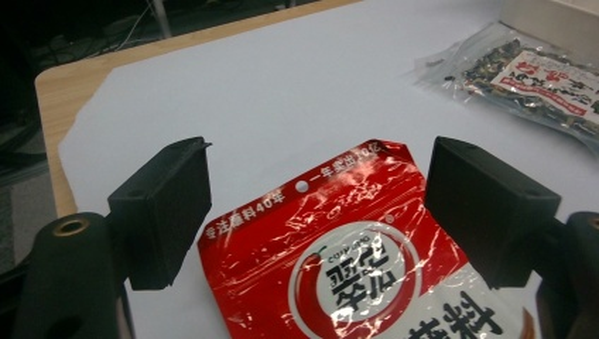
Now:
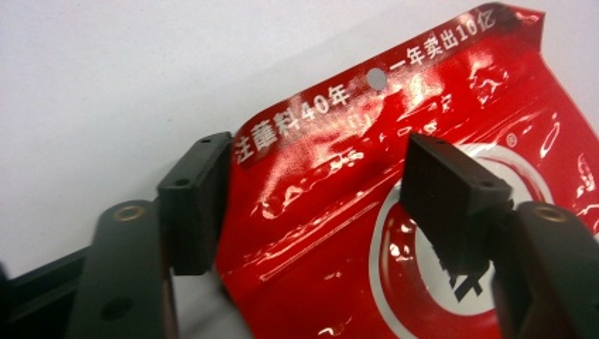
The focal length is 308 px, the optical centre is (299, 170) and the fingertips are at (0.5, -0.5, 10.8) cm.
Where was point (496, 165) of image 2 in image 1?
[378, 235]
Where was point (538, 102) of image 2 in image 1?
[410, 194]
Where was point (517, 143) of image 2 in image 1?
[394, 220]
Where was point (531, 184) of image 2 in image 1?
[403, 246]
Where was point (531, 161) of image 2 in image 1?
[404, 232]
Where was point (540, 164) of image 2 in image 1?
[409, 234]
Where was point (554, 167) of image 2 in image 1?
[419, 236]
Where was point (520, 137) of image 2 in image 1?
[396, 217]
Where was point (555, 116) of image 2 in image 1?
[421, 203]
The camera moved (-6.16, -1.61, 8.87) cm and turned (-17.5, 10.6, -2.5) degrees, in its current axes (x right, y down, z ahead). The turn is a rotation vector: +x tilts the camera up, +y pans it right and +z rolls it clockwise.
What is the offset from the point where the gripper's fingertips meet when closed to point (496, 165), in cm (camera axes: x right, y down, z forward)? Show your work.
Match in image 1: (378, 235)
Lens distortion: small
With the camera's turn undone = (378, 235) rotated by (17.5, -10.6, 2.5) degrees = (317, 141)
Disparity in x = 317 - 496 = -179 px
Pixels from centre = 317 - 299 = 18 px
Depth = (focal length · move right - pixels from centre · move ahead) / disparity = (308 · (-6.16) - 18 · 8.87) / (-179) = (-1897.28 - 159.66) / (-179) = -2056.94 / (-179) = 11.5 cm
Right of the camera = (x - centre x) · depth / focal length = (496 - 299) · 11.5 / 308 = 7.4 cm
Down from the camera = (y - centre y) · depth / focal length = (165 - 170) · 11.5 / 308 = -0.2 cm
From the fingertips = (right, down, depth) - fingertips = (7.4, -0.2, 11.5) - (0.5, -0.5, 10.8) = (6.9, 0.3, 0.7) cm
Is that point where the fingertips would close? no
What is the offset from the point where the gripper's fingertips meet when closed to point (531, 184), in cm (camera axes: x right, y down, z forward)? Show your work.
Match in image 1: (403, 246)
Lens distortion: small
With the camera's turn undone = (403, 246) rotated by (17.5, -10.6, 2.5) degrees = (339, 152)
Disparity in x = 339 - 531 = -192 px
Pixels from centre = 339 - 299 = 40 px
Depth = (focal length · move right - pixels from centre · move ahead) / disparity = (308 · (-6.16) - 40 · 8.87) / (-192) = (-1897.28 - 354.8) / (-192) = -2252.08 / (-192) = 11.7 cm
Right of the camera = (x - centre x) · depth / focal length = (531 - 299) · 11.7 / 308 = 8.8 cm
Down from the camera = (y - centre y) · depth / focal length = (184 - 170) · 11.7 / 308 = 0.5 cm
From the fingertips = (right, down, depth) - fingertips = (8.8, 0.5, 11.7) - (0.5, -0.5, 10.8) = (8.3, 1.0, 0.9) cm
Is that point where the fingertips would close? no
